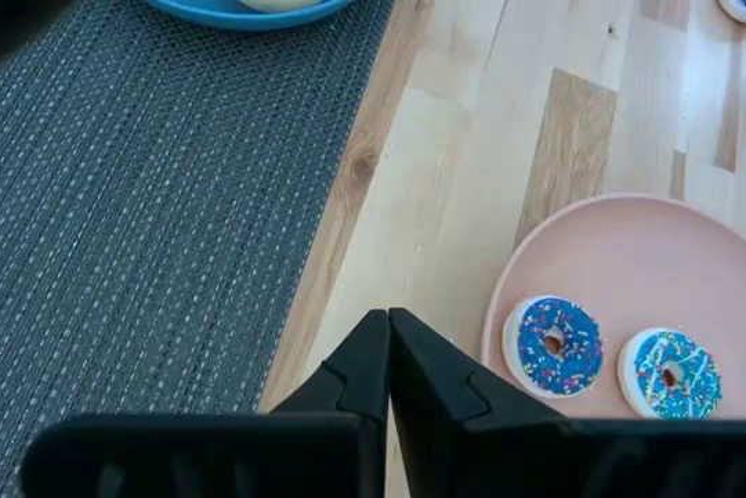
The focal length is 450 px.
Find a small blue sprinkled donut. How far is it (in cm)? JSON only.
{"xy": [557, 368], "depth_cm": 21.1}
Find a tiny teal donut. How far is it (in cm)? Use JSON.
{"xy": [670, 381], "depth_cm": 22.3}
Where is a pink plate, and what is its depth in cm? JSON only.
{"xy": [627, 253], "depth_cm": 25.0}
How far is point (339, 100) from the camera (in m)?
0.258
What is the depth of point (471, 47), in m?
0.283
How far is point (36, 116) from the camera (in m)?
0.229
